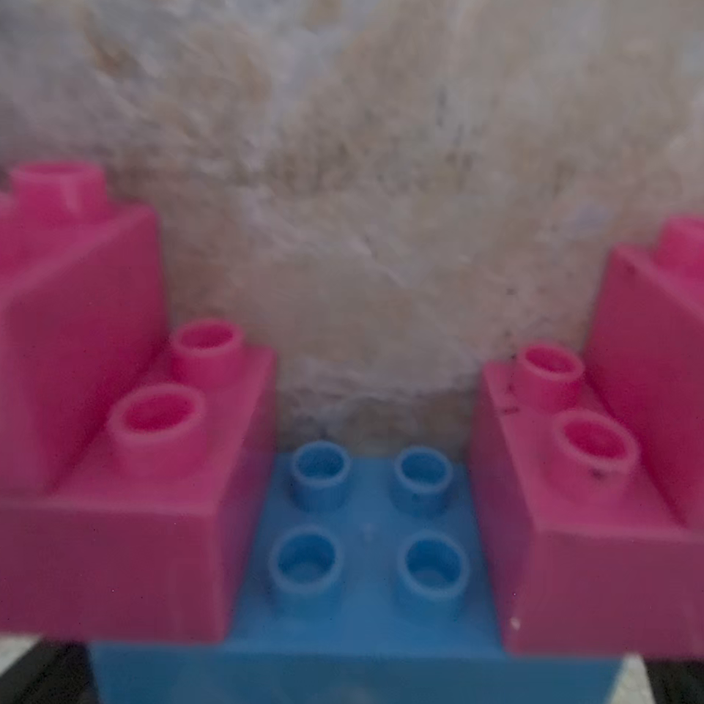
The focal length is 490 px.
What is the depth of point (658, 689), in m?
0.087
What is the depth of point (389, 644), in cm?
5.9
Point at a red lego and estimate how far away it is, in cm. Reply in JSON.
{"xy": [115, 557], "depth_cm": 5.1}
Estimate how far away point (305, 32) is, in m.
0.061
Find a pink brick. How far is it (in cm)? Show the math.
Location: (608, 582)
Opposite edges: (510, 651), (648, 476)
Size in pixels = sqrt((648 - 510)^2 + (651 - 476)^2) = 223 px
Physical size ≈ 2.5 cm
Depth = focal length * physical size / size in pixels = 490 * 2.5 / 223 = 5.5 cm
